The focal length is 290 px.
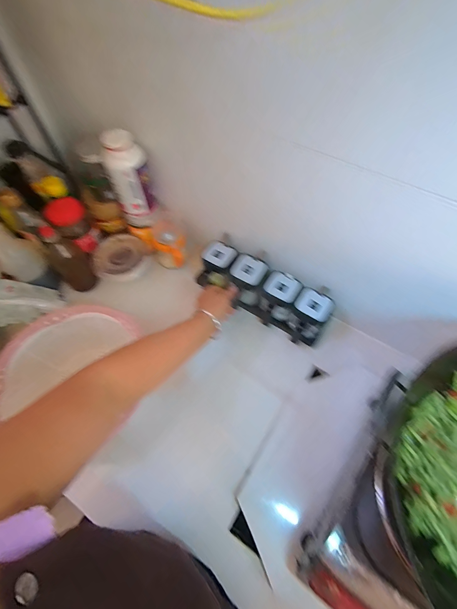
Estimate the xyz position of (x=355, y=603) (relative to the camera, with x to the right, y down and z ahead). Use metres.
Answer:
(0.171, 0.402, 0.392)

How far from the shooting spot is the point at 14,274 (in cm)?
64.1

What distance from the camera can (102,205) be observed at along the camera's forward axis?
29.30 inches

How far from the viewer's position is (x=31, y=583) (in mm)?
181

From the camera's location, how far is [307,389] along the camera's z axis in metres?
0.61

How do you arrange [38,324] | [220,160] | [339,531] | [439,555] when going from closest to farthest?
[439,555] → [339,531] → [38,324] → [220,160]

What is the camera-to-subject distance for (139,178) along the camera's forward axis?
62.1 cm

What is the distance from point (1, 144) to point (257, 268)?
0.59 m

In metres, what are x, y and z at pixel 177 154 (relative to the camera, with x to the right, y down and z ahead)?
(-0.113, -0.334, 0.647)

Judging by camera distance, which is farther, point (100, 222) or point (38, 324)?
point (100, 222)

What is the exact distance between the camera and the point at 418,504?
36.0cm

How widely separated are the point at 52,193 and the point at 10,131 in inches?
5.19

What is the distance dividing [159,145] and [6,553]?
0.65 m

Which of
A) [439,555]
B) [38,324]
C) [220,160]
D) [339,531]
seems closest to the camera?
[439,555]

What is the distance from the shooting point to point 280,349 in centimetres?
67.7

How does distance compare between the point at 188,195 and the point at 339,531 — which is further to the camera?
the point at 188,195

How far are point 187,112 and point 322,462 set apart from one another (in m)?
0.74

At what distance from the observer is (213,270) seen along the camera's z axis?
0.68 m

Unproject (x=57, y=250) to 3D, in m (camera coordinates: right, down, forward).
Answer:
(-0.357, -0.113, 0.608)

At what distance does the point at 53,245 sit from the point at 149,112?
0.34 metres

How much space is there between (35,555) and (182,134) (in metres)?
0.68

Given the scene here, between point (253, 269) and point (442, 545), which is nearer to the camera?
point (442, 545)

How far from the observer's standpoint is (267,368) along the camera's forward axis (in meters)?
0.68
